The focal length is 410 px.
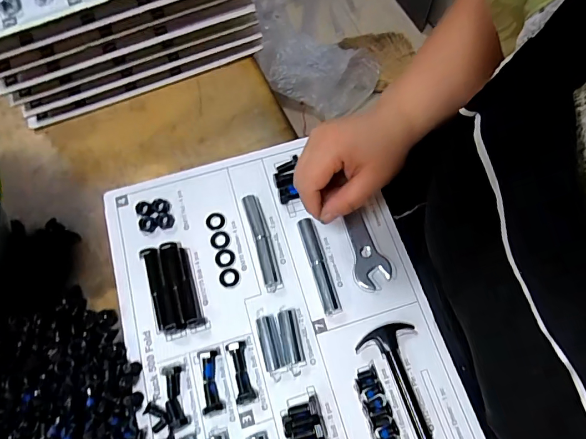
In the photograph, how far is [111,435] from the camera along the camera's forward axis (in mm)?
337

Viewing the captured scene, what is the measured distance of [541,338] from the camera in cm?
20.4

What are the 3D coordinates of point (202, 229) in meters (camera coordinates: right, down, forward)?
(-0.091, 0.010, 0.425)

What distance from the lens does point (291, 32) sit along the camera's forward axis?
4.621 feet

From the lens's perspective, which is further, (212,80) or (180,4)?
(212,80)

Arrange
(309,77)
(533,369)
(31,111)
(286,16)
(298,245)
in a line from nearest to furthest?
1. (533,369)
2. (298,245)
3. (31,111)
4. (309,77)
5. (286,16)

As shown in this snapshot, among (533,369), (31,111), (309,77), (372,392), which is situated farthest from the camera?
(309,77)

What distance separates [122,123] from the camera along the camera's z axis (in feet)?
1.626

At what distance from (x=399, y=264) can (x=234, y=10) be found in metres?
0.327

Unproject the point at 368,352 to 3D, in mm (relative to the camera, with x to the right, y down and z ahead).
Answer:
(70, 122, 368)

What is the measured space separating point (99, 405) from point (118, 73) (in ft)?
1.128

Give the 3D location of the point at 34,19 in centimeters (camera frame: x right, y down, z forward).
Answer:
(-23.5, -18.3, 39.2)

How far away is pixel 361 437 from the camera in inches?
13.50

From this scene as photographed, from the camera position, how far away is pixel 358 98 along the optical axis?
1.306m

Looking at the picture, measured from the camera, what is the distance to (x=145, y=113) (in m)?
0.495

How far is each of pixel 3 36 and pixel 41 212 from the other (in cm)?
16.8

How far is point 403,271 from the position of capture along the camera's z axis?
1.288 ft

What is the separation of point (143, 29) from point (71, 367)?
1.101 feet

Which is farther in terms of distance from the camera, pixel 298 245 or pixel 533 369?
pixel 298 245

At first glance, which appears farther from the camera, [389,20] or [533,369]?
[389,20]

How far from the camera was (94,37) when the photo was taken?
42.9cm

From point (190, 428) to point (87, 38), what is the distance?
38.7cm

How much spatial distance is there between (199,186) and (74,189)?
0.138m
